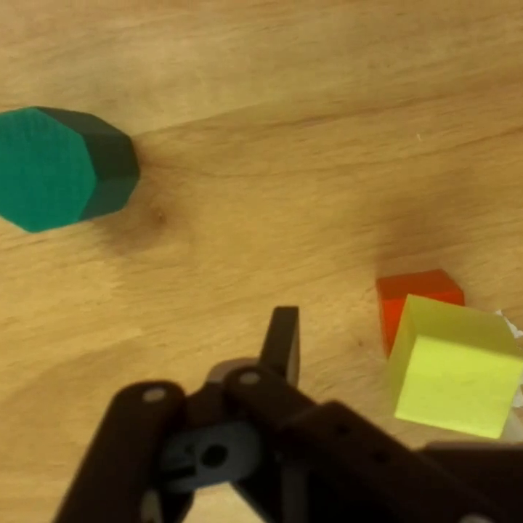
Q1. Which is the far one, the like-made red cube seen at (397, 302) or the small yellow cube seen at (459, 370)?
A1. like-made red cube

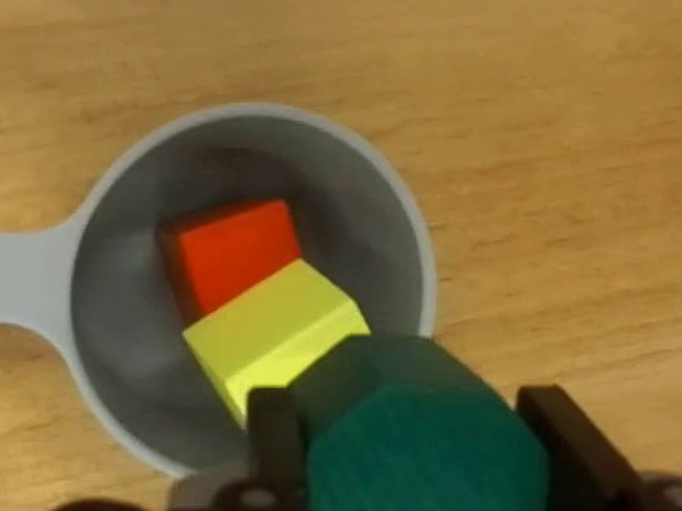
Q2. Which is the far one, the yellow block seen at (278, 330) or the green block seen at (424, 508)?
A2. yellow block

